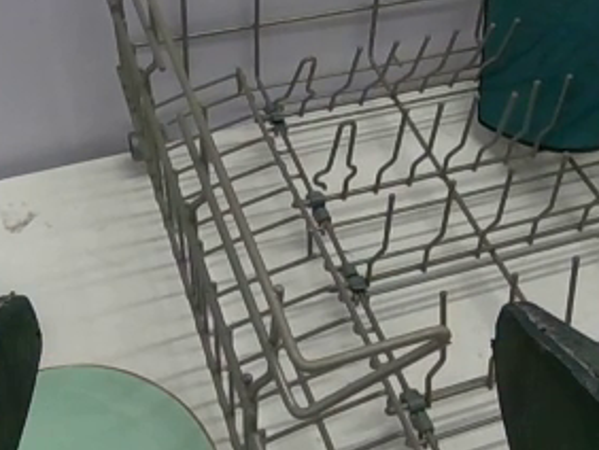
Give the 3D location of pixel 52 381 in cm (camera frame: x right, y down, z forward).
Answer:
(-16.9, 10.6, 56.6)

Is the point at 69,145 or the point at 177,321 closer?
the point at 177,321

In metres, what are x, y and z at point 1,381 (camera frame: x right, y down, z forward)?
(-0.048, 0.025, 0.133)

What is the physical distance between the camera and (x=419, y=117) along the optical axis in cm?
75.3

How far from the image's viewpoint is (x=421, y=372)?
577mm

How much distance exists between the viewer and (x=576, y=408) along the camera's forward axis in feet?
0.35

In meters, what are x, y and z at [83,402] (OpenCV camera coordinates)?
(-0.145, 0.119, 0.559)

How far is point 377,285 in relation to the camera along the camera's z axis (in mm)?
624

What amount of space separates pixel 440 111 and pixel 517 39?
0.09m

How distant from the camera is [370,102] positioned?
76.6 cm

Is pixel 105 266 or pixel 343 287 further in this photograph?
pixel 105 266

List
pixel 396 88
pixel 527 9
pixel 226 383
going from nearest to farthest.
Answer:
pixel 226 383, pixel 527 9, pixel 396 88

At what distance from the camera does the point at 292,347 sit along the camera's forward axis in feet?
1.07

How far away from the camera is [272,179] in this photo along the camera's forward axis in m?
0.69

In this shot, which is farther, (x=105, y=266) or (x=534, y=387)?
(x=105, y=266)

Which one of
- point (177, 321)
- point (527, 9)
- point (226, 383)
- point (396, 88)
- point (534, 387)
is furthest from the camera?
point (396, 88)

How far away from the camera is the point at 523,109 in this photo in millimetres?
686

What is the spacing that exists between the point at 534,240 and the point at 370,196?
0.441 feet

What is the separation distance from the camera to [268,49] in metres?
0.72

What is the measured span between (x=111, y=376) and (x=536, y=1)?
435 mm

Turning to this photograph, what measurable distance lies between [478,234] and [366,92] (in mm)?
187

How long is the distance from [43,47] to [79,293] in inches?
7.55

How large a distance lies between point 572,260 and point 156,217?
0.33 meters
